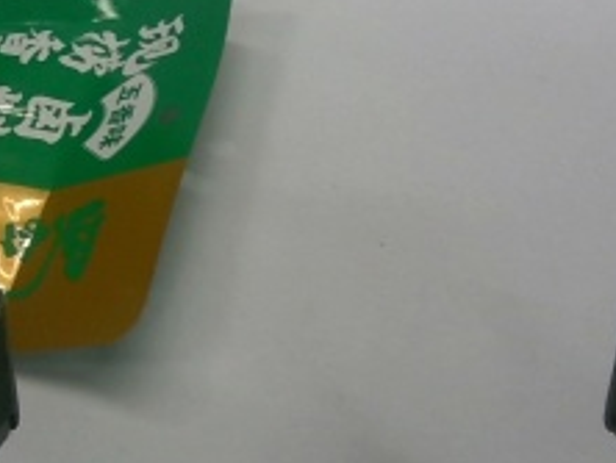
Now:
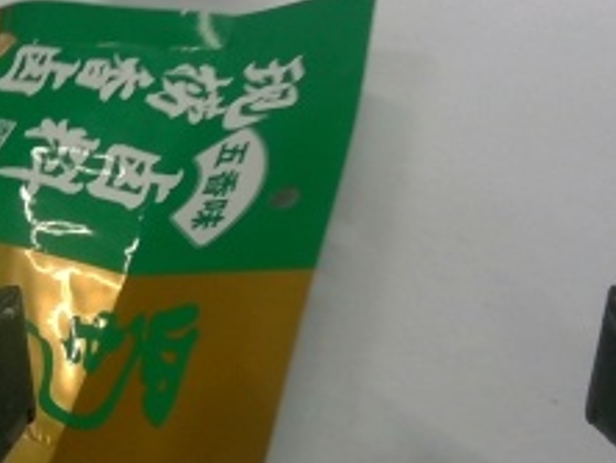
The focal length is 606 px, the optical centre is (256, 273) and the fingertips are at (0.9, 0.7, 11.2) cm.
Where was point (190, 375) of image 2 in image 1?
[98, 246]
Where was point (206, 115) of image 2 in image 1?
[110, 68]
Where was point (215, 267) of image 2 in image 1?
[116, 171]
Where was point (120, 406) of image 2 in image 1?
[48, 276]
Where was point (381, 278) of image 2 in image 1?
[253, 178]
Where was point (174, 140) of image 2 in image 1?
[84, 89]
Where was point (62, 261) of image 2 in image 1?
out of view
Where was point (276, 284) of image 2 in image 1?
[160, 173]
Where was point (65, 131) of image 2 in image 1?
out of view
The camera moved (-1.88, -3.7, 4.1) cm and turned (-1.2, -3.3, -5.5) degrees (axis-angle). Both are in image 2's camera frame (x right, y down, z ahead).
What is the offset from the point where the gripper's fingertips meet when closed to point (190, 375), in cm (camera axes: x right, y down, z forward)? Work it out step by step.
In image 1: (98, 246)
Lens distortion: small
With the camera's turn undone = (98, 246) rotated by (1.2, 3.3, 5.5) degrees = (138, 221)
Disparity in y = 221 - 375 = -154 px
Pixels from centre = 221 - 273 = -52 px
Depth = (focal length * move down - pixels from centre * move ahead) / disparity = (606 * (-3.7) - (-52) * 4.1) / (-154) = (-2242.2 - (-213.2)) / (-154) = -2029 / (-154) = 13.2 cm
Right of the camera = (x - centre x) * depth / focal length = (190 - 256) * 13.2 / 606 = -1.4 cm
Down from the camera = (y - centre y) * depth / focal length = (375 - 273) * 13.2 / 606 = 2.2 cm
From the fingertips = (right, down, depth) - fingertips = (-1.4, 2.2, 13.2) - (0.9, 0.7, 11.2) = (-2.3, 1.5, 2.0) cm
Is that point where the fingertips would close? no
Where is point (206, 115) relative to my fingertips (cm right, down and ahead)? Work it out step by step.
In image 1: (110, 68)
Lens distortion: small
With the camera's turn undone = (110, 68) rotated by (1.2, 3.3, 5.5) degrees = (166, 45)
Disparity in y = 45 - 115 = -70 px
Pixels from centre = 45 - 273 = -228 px
Depth = (focal length * move down - pixels from centre * move ahead) / disparity = (606 * (-3.7) - (-228) * 4.1) / (-70) = (-2242.2 - (-934.8)) / (-70) = -1307.4 / (-70) = 18.7 cm
Right of the camera = (x - centre x) * depth / focal length = (206 - 256) * 18.7 / 606 = -1.5 cm
Down from the camera = (y - centre y) * depth / focal length = (115 - 273) * 18.7 / 606 = -4.9 cm
From the fingertips = (right, down, depth) - fingertips = (-1.5, -4.9, 18.7) - (0.9, 0.7, 11.2) = (-2.4, -5.6, 7.5) cm
Is that point where the fingertips would close? no
